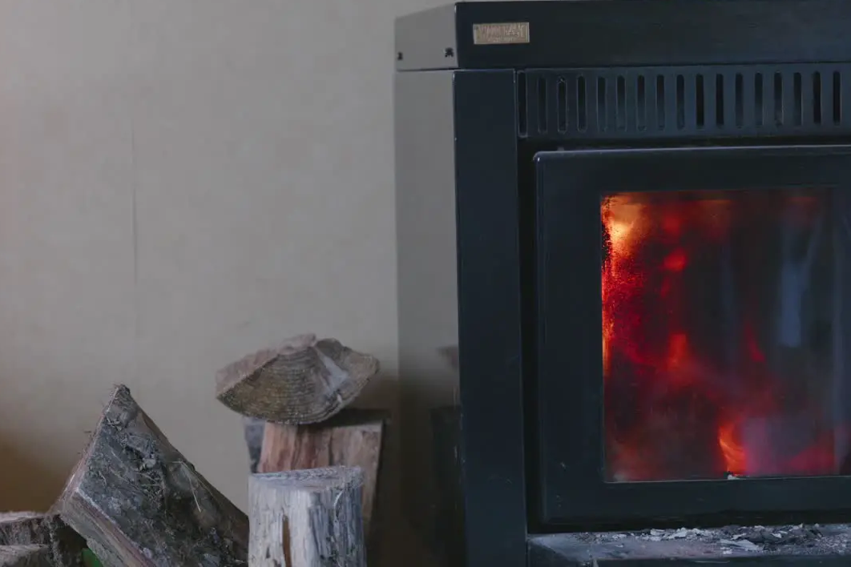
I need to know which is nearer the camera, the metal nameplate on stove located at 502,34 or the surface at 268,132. the metal nameplate on stove located at 502,34
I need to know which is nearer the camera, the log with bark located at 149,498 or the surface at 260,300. the log with bark located at 149,498
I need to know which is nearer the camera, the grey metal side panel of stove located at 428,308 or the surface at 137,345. the grey metal side panel of stove located at 428,308
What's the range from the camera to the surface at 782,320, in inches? around 67.4 inches
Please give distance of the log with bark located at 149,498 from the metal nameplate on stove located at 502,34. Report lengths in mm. around 607 millimeters
